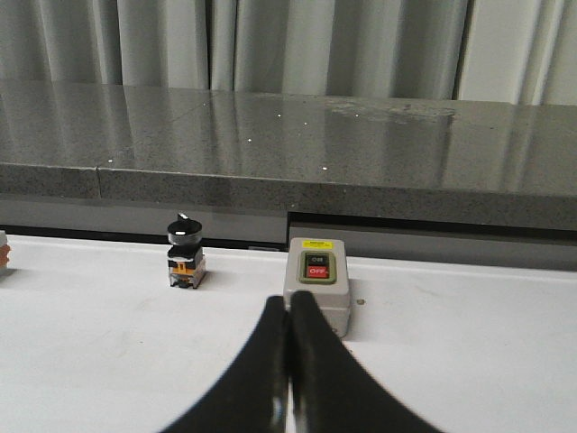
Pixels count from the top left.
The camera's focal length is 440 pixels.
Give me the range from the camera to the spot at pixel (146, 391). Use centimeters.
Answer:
The spot at pixel (146, 391) sits 33.7 cm from the camera.
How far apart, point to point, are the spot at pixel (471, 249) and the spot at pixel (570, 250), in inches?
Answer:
The 3D distance between the spot at pixel (471, 249) and the spot at pixel (570, 250) comes to 4.2 in.
